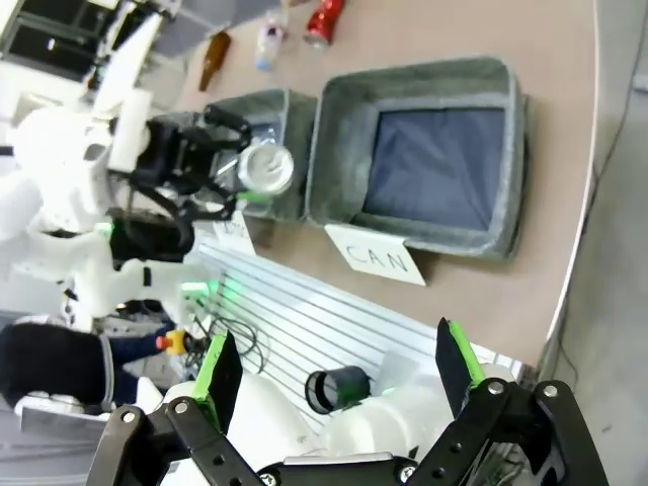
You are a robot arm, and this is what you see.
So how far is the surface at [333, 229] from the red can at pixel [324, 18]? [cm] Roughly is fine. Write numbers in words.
Forty-six centimetres
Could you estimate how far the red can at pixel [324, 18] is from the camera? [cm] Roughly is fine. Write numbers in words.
Sixty-five centimetres
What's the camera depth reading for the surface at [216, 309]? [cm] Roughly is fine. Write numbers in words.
One hundred four centimetres
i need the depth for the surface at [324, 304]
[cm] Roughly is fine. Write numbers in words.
Seventy-eight centimetres
